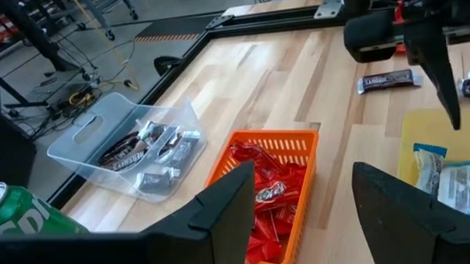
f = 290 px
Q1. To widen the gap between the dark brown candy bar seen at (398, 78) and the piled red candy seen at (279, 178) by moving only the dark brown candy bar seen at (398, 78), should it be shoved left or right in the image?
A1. right

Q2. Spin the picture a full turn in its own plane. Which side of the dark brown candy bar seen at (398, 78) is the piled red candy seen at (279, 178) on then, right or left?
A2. left

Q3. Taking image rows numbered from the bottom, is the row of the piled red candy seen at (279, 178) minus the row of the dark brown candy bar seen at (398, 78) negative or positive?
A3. negative

